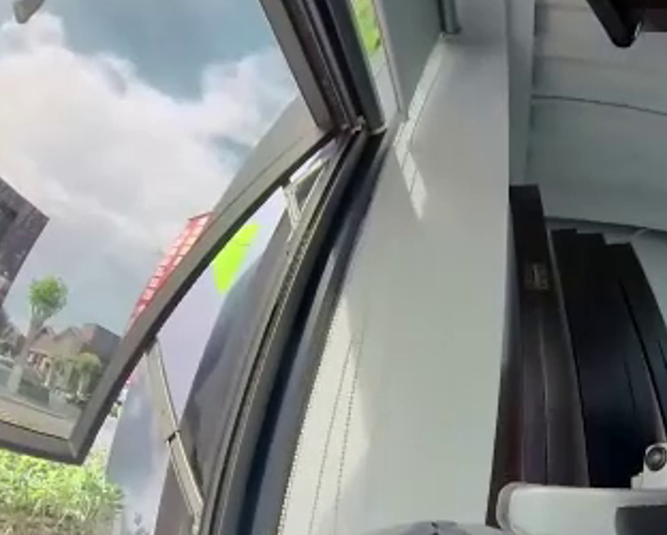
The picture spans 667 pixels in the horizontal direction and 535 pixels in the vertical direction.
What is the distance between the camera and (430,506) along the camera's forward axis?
263 millimetres

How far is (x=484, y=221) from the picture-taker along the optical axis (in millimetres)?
484

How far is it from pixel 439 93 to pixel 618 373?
31.23 inches

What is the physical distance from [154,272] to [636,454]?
0.842m

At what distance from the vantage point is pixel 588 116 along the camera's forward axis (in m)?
1.300

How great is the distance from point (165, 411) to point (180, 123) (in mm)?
421

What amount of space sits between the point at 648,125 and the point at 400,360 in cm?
181.3

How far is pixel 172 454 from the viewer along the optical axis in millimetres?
379

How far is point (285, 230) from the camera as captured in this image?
567 millimetres

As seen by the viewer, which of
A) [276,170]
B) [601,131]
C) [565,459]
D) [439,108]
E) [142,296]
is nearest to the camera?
[565,459]

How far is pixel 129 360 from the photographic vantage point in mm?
516

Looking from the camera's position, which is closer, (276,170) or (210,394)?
(210,394)

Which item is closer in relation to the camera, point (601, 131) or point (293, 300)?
point (293, 300)

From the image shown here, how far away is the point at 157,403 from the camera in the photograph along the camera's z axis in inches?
17.74

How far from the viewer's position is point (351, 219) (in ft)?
1.860

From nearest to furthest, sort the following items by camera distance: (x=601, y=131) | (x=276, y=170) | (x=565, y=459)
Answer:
(x=565, y=459) → (x=276, y=170) → (x=601, y=131)

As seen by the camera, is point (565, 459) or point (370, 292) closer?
point (565, 459)

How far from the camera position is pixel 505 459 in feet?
0.989

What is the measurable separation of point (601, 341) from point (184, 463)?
68.9 cm

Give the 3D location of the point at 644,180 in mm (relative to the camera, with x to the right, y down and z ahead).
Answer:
(1615, -625, 1315)

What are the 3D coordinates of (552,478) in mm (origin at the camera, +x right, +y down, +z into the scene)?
(256, 242, 265)

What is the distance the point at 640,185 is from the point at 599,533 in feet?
6.892

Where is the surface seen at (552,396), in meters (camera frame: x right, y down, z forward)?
(0.282, 0.157, 0.330)
